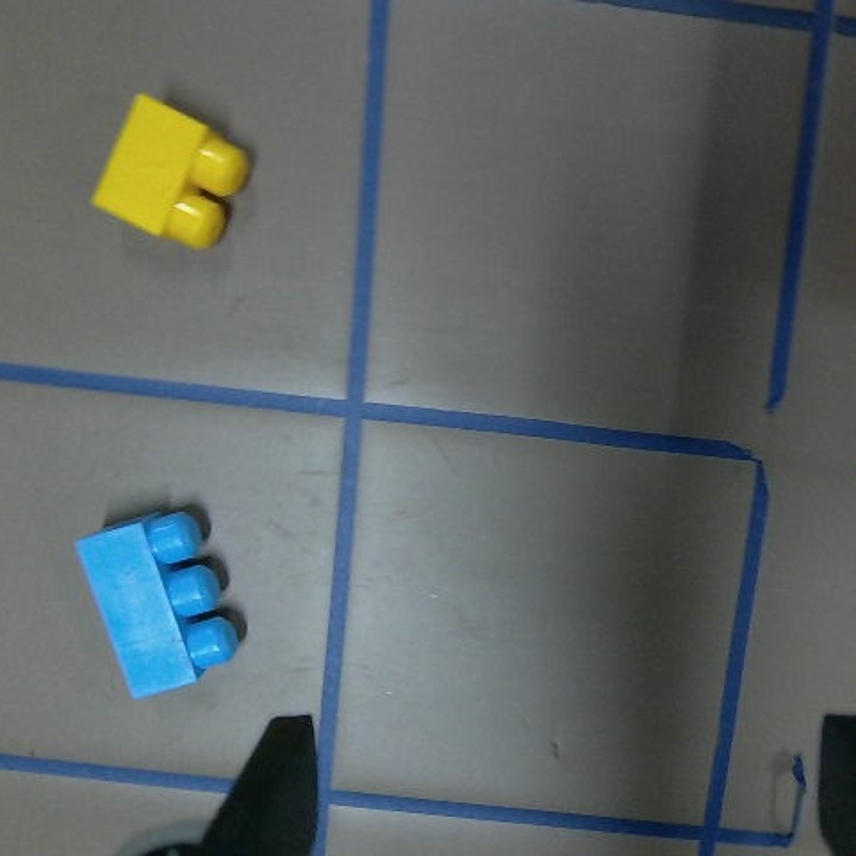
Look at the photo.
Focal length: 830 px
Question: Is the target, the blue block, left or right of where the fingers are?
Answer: left

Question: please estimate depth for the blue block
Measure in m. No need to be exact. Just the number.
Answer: 0.46

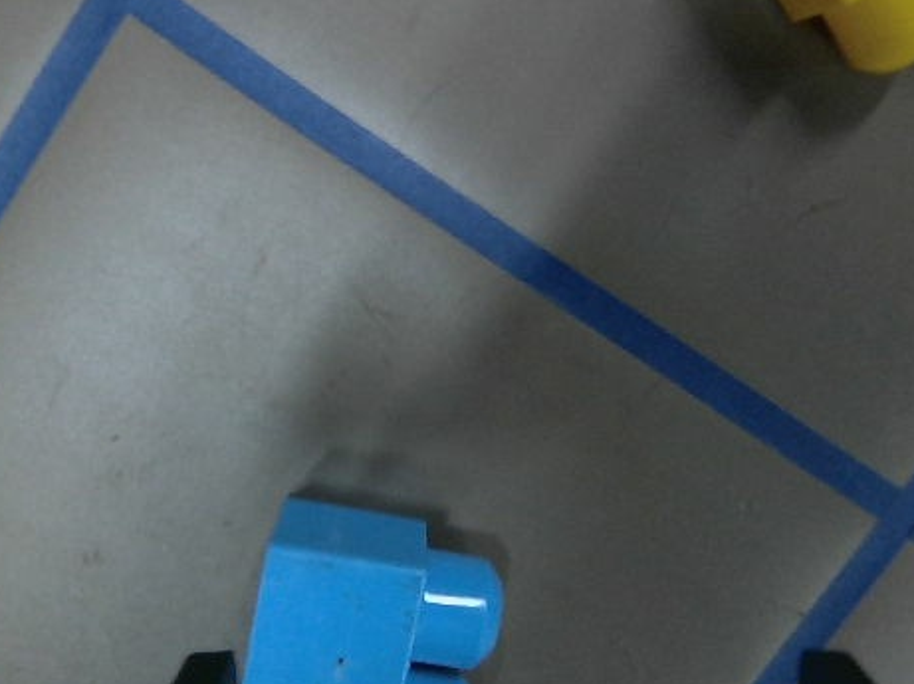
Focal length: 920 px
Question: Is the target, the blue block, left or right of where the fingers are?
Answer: left

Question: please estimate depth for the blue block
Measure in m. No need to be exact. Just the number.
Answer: 0.21

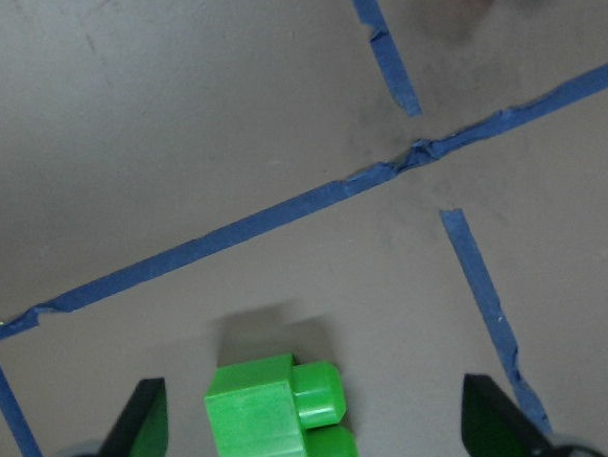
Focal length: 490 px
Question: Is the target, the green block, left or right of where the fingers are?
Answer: left

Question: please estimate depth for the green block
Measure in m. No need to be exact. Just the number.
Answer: 0.20

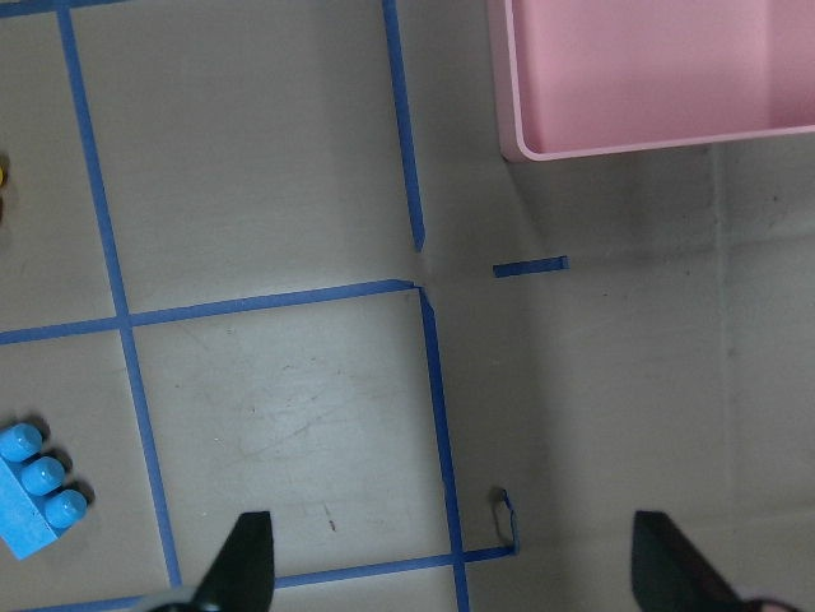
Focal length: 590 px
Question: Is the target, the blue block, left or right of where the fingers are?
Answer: left

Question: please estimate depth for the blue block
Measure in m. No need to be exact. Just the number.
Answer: 0.46

